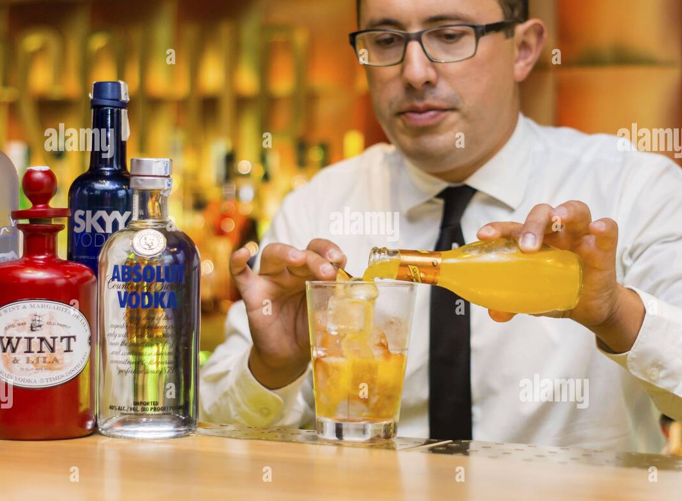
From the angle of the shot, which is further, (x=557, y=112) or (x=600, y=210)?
(x=557, y=112)

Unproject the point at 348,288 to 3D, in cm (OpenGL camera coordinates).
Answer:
(1, -4, -94)

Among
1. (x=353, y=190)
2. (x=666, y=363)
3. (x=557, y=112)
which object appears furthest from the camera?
(x=557, y=112)

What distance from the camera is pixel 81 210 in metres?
1.08

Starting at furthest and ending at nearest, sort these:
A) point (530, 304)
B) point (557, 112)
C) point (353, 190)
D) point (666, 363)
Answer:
1. point (557, 112)
2. point (353, 190)
3. point (666, 363)
4. point (530, 304)

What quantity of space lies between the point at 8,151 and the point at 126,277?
2.65 m

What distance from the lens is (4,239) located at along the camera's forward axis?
1.09 m

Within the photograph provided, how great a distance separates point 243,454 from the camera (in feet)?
2.96

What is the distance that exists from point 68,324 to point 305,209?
1173 millimetres

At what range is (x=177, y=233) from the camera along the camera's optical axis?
101 centimetres

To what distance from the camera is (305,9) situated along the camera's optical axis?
305 cm

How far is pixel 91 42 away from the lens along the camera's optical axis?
130 inches

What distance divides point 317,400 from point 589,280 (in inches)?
15.4

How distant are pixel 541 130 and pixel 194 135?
150 cm

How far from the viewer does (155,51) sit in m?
3.22

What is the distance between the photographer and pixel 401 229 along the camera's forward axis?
1.91 meters

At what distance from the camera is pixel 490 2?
5.89ft

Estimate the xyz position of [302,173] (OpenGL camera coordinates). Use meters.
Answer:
(-0.13, 0.26, -3.00)

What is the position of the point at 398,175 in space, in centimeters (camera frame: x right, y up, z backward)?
(13, 17, -200)

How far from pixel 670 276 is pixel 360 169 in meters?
0.79

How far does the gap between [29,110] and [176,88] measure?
1.98ft

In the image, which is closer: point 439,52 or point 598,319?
point 598,319

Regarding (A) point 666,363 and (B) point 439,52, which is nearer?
(A) point 666,363
